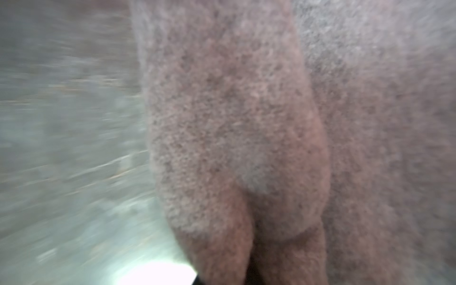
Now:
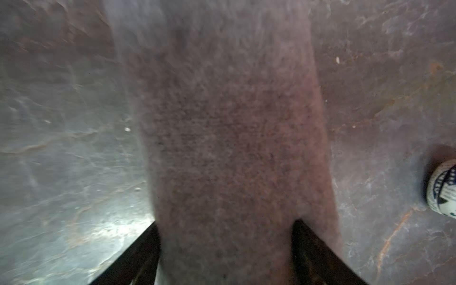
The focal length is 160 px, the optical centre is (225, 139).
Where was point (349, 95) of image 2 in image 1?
out of view
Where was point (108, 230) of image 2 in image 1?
out of view
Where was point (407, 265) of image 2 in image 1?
out of view
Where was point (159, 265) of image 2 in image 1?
moved
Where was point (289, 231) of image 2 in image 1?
moved
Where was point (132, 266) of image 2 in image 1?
on the gripper
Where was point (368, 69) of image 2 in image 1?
out of view
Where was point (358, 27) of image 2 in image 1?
out of view
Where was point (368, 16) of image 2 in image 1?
out of view
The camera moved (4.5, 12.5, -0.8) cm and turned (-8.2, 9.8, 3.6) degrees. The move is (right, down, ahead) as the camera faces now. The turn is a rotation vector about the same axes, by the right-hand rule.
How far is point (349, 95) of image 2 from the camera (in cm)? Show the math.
Same point in image 1: out of view, so can't triangulate
Depth ~ 16.3 cm
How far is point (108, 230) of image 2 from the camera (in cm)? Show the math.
Same point in image 1: out of view, so can't triangulate
Depth ~ 12.6 cm
